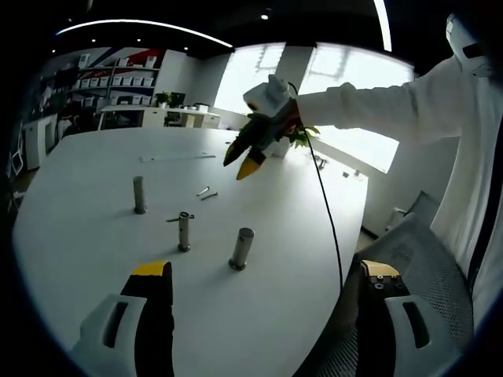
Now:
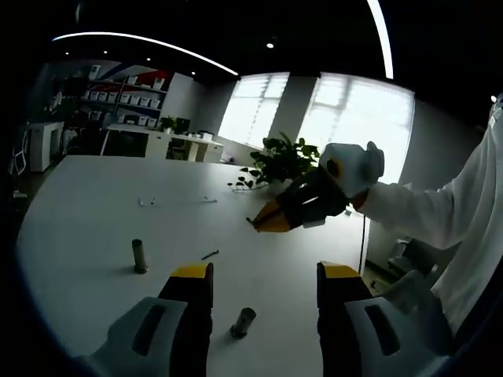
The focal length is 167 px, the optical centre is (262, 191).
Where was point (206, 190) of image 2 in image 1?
[204, 147]
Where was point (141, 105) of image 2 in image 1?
[134, 85]
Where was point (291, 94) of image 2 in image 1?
[287, 63]
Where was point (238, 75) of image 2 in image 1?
[232, 47]
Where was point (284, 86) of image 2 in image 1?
[279, 55]
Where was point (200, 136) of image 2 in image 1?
[196, 108]
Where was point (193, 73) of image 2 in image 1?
[186, 48]
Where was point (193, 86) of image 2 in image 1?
[187, 60]
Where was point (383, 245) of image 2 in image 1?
[381, 212]
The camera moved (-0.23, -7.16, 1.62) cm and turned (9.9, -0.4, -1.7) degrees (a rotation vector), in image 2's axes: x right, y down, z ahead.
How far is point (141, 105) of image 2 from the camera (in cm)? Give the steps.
Match in image 1: (134, 85)
Lens distortion: too large to triangulate
Depth ≈ 329.7 cm
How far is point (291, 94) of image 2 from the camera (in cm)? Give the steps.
Match in image 1: (287, 63)
Lens distortion: too large to triangulate
Depth ≈ 265.8 cm
